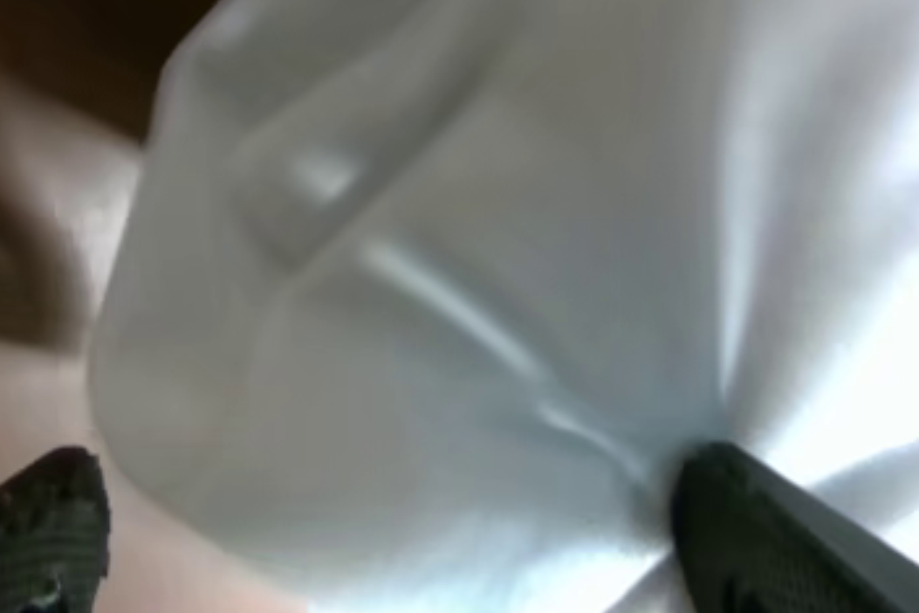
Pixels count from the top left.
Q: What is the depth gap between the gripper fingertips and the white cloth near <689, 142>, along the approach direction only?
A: 0.029 m
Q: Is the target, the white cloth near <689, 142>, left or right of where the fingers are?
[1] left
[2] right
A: 2
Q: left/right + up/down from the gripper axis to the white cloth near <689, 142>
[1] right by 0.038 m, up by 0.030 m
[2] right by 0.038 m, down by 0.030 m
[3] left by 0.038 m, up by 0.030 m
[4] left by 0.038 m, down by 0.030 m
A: 1
